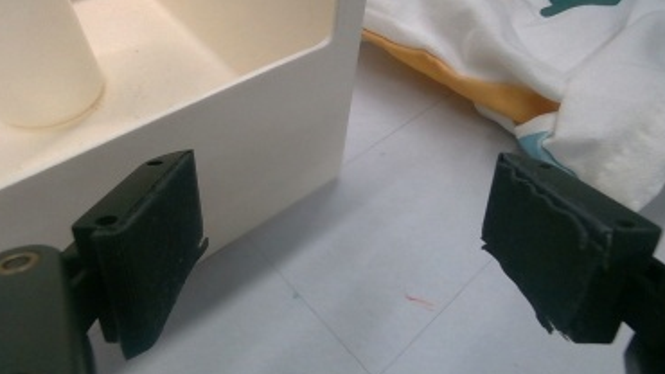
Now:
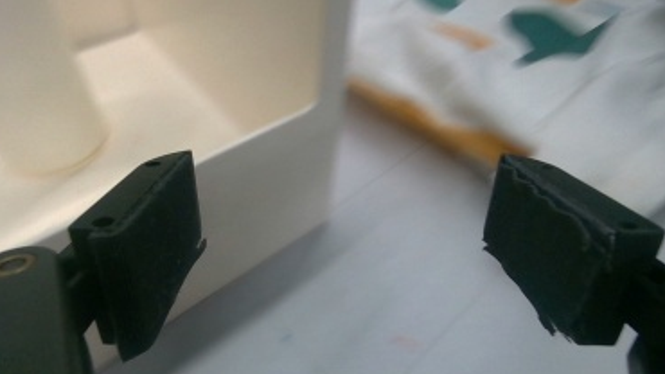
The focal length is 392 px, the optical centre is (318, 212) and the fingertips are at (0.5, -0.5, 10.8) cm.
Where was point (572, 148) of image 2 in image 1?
[601, 99]
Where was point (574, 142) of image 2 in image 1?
[602, 93]
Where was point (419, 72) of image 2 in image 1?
[437, 20]
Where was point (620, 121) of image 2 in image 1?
[653, 71]
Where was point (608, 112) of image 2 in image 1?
[640, 62]
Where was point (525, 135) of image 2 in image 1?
[552, 85]
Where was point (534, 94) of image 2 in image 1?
[562, 43]
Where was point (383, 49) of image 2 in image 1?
out of view
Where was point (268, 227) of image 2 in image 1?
[273, 190]
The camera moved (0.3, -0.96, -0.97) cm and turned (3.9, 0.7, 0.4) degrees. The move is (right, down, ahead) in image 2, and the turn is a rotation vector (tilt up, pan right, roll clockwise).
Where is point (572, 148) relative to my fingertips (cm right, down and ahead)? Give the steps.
Match in image 1: (601, 99)
Lens distortion: small
Corrected for the turn = (601, 99) rotated by (-3.9, -0.7, -0.4) degrees = (588, 126)
Shift in y = 126 - 148 = -22 px
Pixels from centre = 126 - 212 = -86 px
Depth = (focal length * move down - pixels from centre * move ahead) / shift = (392 * (-0.96) - (-86) * (-0.97)) / (-22) = (-376.32 - 83.42) / (-22) = -459.74 / (-22) = 20.9 cm
Right of the camera: about 13.7 cm
Down from the camera: about -3.4 cm
Offset = (right, down, depth) - fingertips = (13.7, -3.4, 20.9) - (0.5, -0.5, 10.8) = (13.2, -2.9, 10.1) cm
Would the fingertips close on that exact spot? no
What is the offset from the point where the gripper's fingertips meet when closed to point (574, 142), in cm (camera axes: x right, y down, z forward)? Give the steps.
Match in image 1: (602, 93)
Lens distortion: small, but the point shifts too little to triangulate reliably
Depth: about 20.5 cm
Right of the camera = (x - centre x) * depth / focal length = (574 - 318) * 20.5 / 392 = 13.4 cm
Down from the camera = (y - centre y) * depth / focal length = (142 - 212) * 20.5 / 392 = -3.7 cm
Offset = (right, down, depth) - fingertips = (13.4, -3.7, 20.5) - (0.5, -0.5, 10.8) = (12.9, -3.2, 9.7) cm
Would the fingertips close on that exact spot? no
